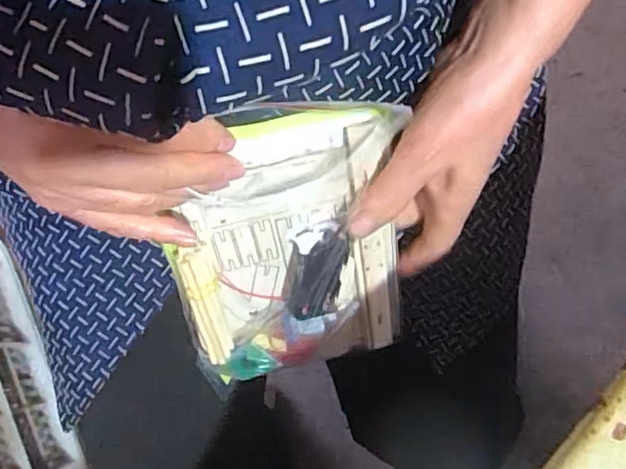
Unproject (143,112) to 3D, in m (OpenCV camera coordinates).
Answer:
(-0.044, -0.032, 0.151)

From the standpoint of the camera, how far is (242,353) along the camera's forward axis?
403 mm

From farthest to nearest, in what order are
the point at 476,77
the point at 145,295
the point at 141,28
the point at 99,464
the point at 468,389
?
the point at 99,464, the point at 468,389, the point at 145,295, the point at 476,77, the point at 141,28

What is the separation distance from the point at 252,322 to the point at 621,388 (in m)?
0.243

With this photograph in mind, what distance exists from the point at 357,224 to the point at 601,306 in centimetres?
73.7

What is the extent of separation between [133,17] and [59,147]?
120mm

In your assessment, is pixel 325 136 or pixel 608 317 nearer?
pixel 325 136

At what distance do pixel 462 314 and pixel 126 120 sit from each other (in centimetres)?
32.3

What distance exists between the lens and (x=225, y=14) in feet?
0.496

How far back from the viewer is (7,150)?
0.252 metres

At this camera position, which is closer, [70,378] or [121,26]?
[121,26]

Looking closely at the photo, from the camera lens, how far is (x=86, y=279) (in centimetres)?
37.5

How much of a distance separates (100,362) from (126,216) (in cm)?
14.4

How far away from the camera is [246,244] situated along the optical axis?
1.177 ft

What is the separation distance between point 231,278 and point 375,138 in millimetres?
129

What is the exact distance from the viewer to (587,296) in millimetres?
936

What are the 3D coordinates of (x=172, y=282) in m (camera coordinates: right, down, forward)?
(-0.089, 0.030, 0.369)

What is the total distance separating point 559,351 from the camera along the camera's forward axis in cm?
91.0

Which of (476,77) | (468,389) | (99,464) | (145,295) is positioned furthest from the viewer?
(99,464)

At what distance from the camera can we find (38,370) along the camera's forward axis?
60.2 centimetres

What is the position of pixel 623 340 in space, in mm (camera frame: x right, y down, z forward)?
(461, 158, 895)

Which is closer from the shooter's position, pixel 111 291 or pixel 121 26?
pixel 121 26

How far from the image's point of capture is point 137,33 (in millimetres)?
143
